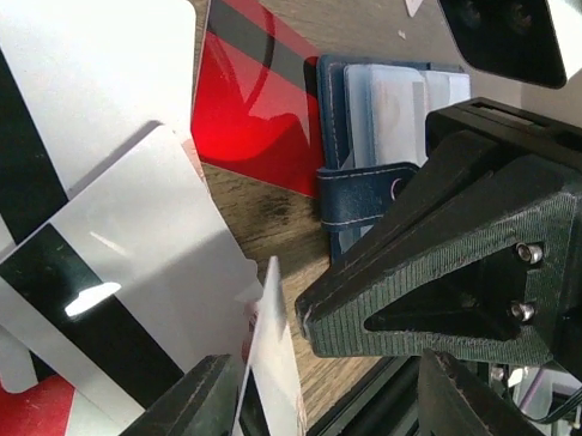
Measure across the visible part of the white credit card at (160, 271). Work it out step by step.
Physical size ≈ 5.5 cm
Opposite edges: (50, 366), (222, 219)
Size in pixels = √((222 − 50)² + (366 − 219)²) = 226 px
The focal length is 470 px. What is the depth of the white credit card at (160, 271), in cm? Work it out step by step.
Distance = focal length × physical size / size in pixels = 470 × 5.5 / 226 = 11.4 cm
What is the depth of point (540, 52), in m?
0.12
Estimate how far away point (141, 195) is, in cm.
10.9
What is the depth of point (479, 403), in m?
0.07
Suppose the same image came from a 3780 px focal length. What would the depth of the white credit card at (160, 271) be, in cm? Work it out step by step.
Distance = focal length × physical size / size in pixels = 3780 × 5.5 / 226 = 92.0 cm
